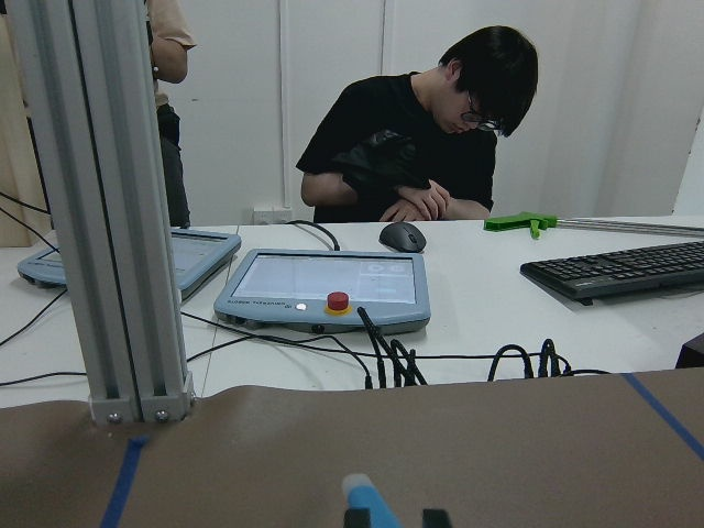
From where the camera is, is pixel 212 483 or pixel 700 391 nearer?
pixel 212 483

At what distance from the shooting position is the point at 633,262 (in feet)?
2.883

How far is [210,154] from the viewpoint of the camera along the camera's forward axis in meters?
2.239

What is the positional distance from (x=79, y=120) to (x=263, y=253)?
584 millimetres

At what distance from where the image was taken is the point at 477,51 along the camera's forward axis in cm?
117.5

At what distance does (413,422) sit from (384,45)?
2.089 m

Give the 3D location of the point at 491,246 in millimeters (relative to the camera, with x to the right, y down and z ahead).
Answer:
(275, -30, 1007)

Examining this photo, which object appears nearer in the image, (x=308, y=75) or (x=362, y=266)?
(x=362, y=266)

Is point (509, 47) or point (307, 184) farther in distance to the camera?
point (307, 184)

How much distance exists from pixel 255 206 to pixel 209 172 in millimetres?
255

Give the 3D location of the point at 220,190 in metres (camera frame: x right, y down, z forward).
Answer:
(-0.599, -0.325, 2.310)

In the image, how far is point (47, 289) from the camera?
0.796 m

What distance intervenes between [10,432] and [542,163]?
255.9 cm

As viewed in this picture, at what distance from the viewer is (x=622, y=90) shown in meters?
2.130

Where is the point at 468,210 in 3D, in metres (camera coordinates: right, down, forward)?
(0.311, -0.139, 1.363)

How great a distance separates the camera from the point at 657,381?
1.465 feet

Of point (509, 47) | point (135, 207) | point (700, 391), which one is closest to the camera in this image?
point (135, 207)

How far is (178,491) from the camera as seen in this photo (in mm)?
326

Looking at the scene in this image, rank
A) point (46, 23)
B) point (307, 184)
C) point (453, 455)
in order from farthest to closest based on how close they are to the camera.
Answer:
point (307, 184) → point (453, 455) → point (46, 23)

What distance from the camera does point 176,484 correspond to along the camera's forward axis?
0.330 meters

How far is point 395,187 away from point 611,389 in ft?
2.821

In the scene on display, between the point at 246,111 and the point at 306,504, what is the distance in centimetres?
208.3

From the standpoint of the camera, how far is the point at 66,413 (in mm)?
382
